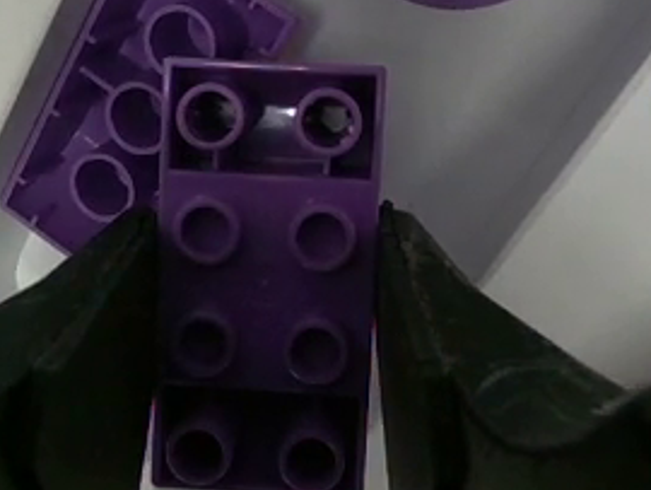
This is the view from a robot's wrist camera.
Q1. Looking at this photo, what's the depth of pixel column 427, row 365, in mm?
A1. Approximately 87 mm.

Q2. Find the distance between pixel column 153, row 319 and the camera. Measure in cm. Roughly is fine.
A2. The depth is 13 cm.

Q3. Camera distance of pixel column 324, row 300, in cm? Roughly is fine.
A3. The camera is 14 cm from pixel column 324, row 300.

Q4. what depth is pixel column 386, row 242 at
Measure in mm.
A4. Close to 127 mm.

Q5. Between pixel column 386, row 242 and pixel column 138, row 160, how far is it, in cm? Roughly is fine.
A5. I'd say 6 cm.

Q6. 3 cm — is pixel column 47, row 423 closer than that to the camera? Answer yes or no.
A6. no

